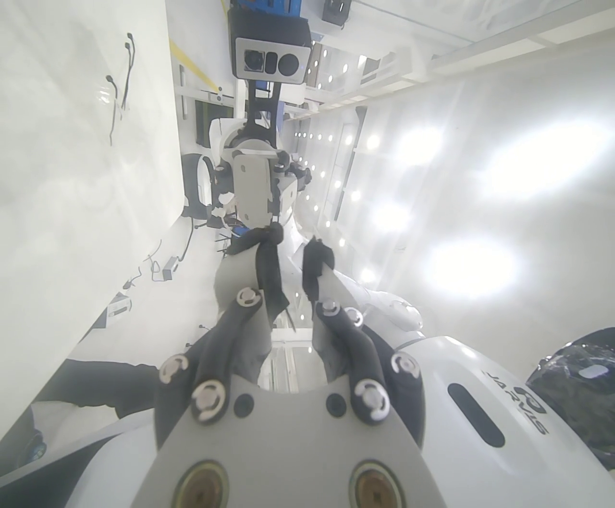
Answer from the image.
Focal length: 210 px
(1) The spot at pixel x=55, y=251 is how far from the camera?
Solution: Approx. 22 centimetres.
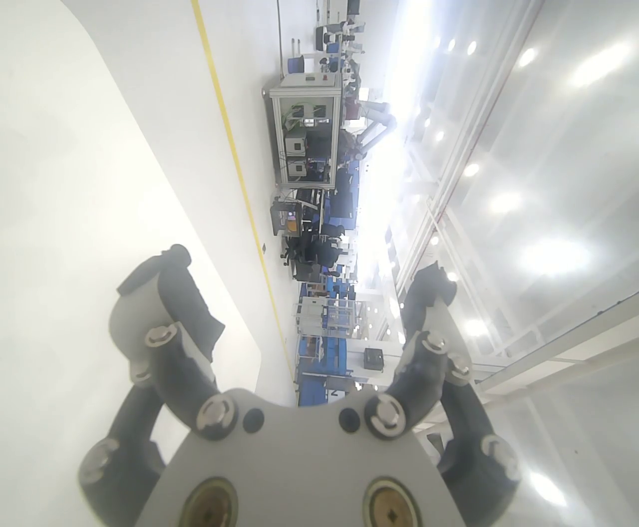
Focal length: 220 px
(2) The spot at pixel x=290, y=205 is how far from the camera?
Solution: Approx. 329 centimetres.
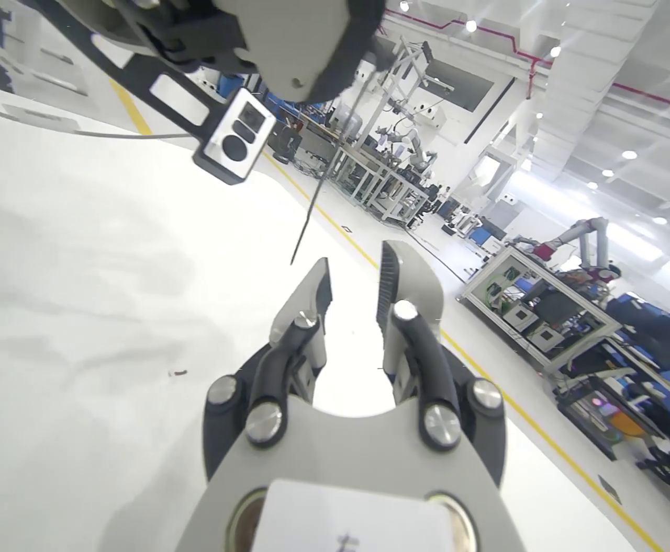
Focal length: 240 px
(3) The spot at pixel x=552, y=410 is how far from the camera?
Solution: Approx. 207 centimetres.
